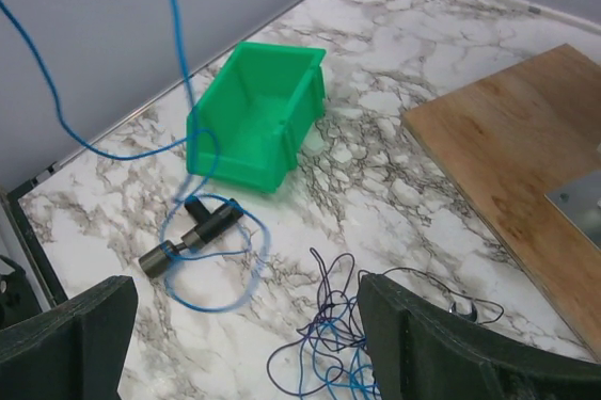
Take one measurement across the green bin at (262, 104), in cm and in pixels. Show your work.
True span ≈ 14.3 cm
Edges: (198, 111), (313, 122)
Span in pixels = √((313 - 198)² + (122 - 111)²) = 116 px
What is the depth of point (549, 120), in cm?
45.3
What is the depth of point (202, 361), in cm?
41.5
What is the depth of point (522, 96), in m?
0.478
